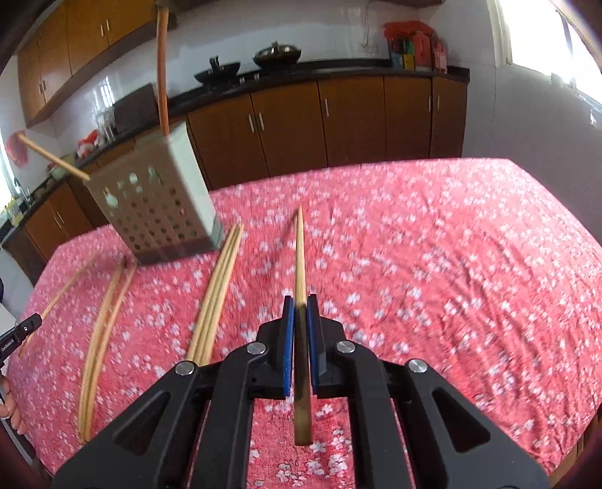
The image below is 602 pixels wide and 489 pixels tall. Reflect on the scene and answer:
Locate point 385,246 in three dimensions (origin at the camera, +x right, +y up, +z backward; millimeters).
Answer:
(88, -2, -232)

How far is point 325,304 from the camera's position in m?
0.19

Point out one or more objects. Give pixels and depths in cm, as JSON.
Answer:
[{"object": "holder", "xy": [158, 211], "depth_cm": 21.5}]

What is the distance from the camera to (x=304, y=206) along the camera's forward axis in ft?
1.00

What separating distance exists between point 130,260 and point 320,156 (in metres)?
1.30

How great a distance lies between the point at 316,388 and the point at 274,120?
135.7cm

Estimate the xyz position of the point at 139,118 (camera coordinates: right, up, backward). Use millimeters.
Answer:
(-1301, 1013, -1325)

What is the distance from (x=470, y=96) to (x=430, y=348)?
75.08 inches

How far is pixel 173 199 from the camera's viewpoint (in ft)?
0.69

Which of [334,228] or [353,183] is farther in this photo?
[353,183]

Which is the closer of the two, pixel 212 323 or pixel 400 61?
pixel 212 323

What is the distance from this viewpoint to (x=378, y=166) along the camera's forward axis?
0.37 m

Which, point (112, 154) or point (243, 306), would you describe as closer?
point (243, 306)

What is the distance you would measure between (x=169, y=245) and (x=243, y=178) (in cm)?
123.0

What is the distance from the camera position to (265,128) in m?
1.20

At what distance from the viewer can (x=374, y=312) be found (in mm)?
178

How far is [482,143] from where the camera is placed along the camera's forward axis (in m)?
1.19

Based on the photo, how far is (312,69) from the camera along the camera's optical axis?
4.661 ft
